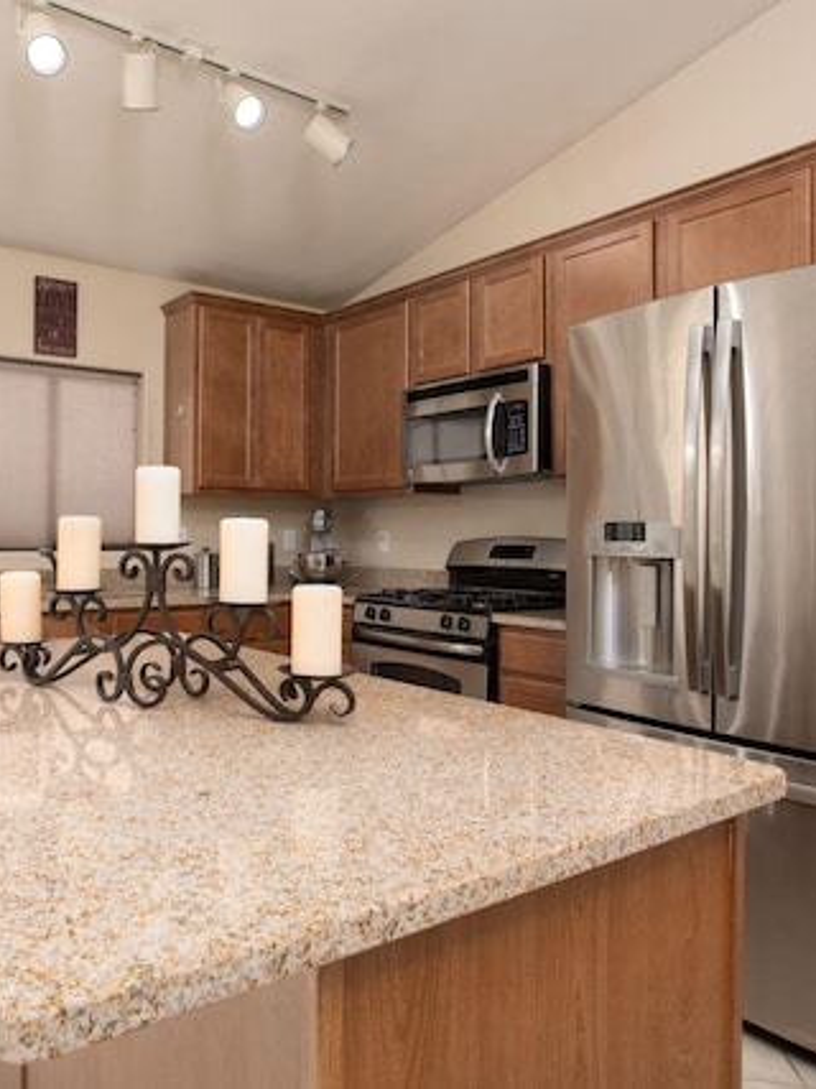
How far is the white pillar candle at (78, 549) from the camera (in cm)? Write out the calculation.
Edge pixels: (79, 515), (76, 592)
True size ≈ 13.6 cm
Apparent size = √((79 - 76)² + (592 - 515)²) = 77 px
Focal length ≈ 870 px
Distance = focal length × true size / apparent size = 870 × 13.6 / 77 = 153.7 cm
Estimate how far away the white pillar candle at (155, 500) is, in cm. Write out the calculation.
Edge pixels: (158, 464), (157, 545)
True size ≈ 12.2 cm
Apparent size = √((158 - 157)² + (545 - 464)²) = 81 px
Distance = focal length × true size / apparent size = 870 × 12.2 / 81 = 131.0 cm
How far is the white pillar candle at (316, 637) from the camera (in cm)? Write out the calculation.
Edge pixels: (317, 583), (317, 679)
True size ≈ 12.9 cm
Apparent size = 679 - 583 = 96 px
Distance = focal length × true size / apparent size = 870 × 12.9 / 96 = 116.9 cm
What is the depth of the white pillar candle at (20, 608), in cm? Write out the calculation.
Edge pixels: (19, 570), (21, 645)
True size ≈ 13.6 cm
Apparent size = √((21 - 19)² + (645 - 570)²) = 75 px
Distance = focal length × true size / apparent size = 870 × 13.6 / 75 = 157.8 cm
